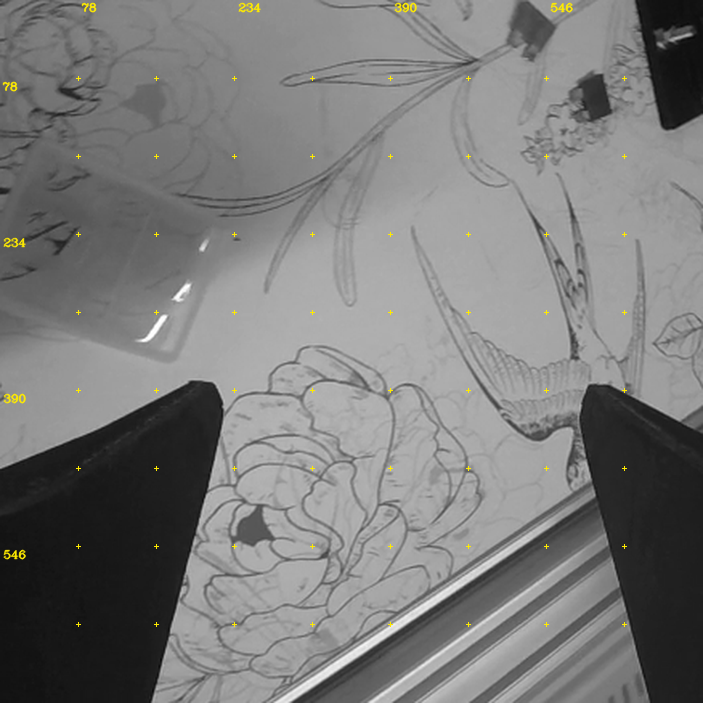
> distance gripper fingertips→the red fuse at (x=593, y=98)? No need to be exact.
around 20 centimeters
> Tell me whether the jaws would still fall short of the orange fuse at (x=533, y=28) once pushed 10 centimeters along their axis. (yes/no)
yes
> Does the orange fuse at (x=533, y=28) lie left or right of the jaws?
right
